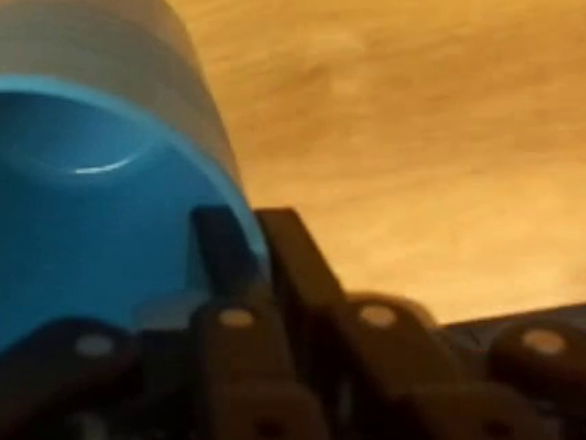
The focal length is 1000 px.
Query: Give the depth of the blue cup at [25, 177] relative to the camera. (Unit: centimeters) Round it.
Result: 22 centimetres
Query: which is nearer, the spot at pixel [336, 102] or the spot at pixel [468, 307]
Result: the spot at pixel [336, 102]
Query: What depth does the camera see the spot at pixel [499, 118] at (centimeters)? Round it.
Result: 39 centimetres
